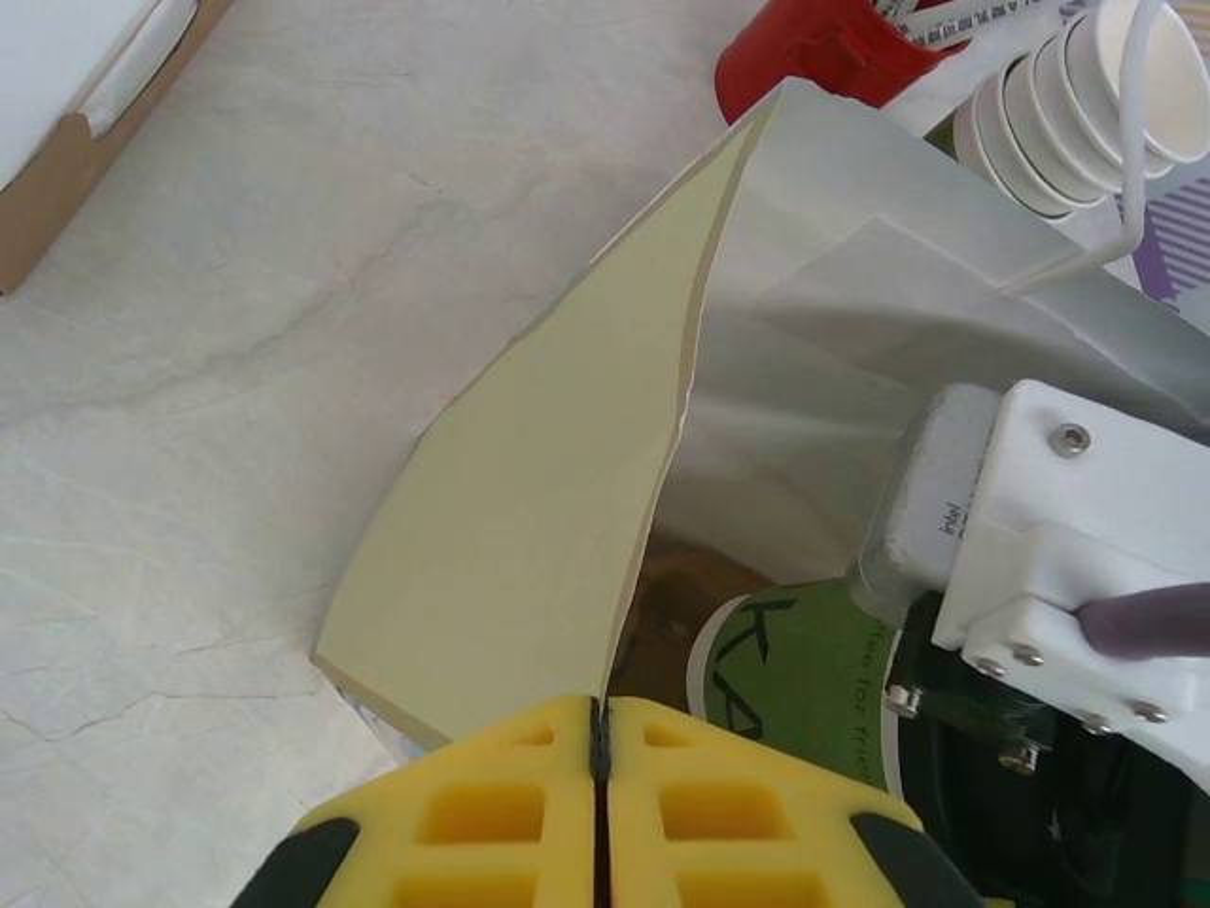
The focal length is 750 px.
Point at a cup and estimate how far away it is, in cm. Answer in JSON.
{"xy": [1072, 180], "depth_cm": 35.9}
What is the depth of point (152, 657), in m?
0.288
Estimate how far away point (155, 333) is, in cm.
30.9
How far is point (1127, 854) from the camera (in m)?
0.128
